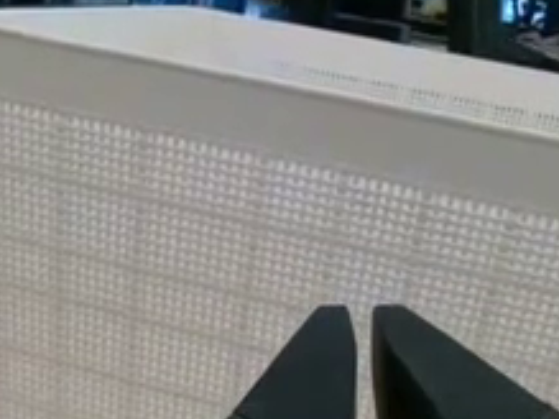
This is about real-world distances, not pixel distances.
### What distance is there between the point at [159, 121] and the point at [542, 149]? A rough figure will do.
4 inches

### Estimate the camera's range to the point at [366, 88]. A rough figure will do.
19 inches

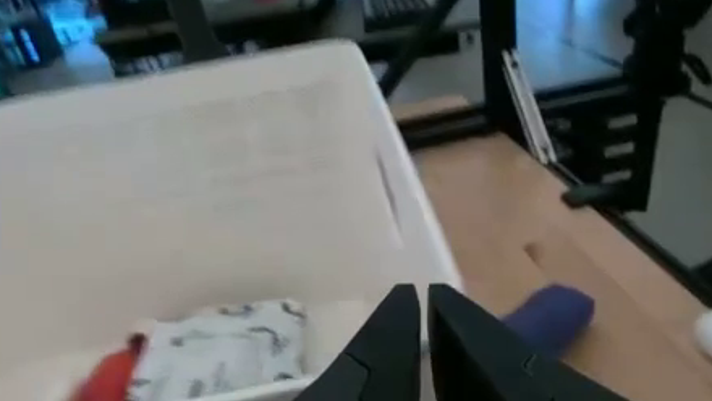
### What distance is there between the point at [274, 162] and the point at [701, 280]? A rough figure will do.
13 inches

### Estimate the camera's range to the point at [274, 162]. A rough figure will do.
14 inches

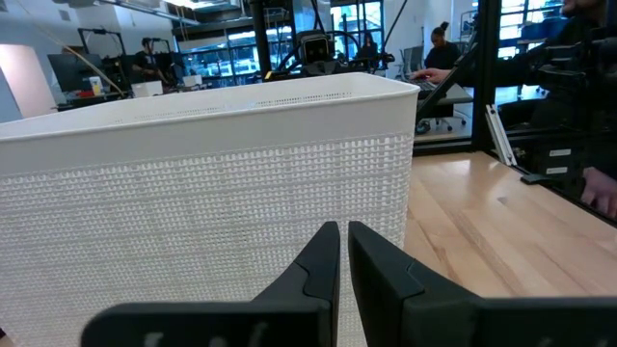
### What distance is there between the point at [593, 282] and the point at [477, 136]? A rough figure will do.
18 inches

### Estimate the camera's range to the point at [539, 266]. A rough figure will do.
13 inches

